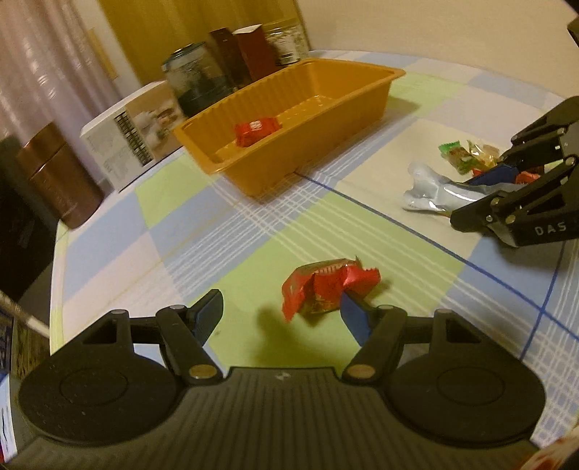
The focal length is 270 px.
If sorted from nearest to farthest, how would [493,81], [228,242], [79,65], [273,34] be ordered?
[228,242] → [493,81] → [273,34] → [79,65]

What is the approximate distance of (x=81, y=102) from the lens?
3.073 ft

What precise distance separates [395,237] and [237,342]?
14.7cm

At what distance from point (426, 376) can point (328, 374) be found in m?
0.025

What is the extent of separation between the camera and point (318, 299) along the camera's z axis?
0.516 ft

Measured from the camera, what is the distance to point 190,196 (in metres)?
0.341

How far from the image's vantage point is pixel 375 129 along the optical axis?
1.033 ft

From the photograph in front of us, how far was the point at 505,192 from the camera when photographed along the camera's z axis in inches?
5.27

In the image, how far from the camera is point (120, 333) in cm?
7.2

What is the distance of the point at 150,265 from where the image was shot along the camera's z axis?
0.271m

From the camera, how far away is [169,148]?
0.461 meters

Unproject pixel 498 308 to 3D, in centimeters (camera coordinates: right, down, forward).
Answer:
(14.7, 5.4, 13.5)

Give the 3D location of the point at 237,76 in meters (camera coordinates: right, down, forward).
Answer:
(-0.106, -0.364, 0.568)

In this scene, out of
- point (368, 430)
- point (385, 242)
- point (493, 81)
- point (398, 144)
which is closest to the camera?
point (368, 430)

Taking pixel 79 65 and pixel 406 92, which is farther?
pixel 79 65

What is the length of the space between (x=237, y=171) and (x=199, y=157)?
4.5cm

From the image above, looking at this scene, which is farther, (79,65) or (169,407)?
(79,65)

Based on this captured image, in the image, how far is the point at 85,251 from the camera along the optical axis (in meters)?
0.341

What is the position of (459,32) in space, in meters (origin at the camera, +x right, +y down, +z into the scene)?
(0.363, -0.403, 0.351)

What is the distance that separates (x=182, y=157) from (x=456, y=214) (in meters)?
0.420

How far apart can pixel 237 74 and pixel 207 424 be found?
0.666 m

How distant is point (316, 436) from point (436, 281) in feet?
0.535

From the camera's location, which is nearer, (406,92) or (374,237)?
(374,237)
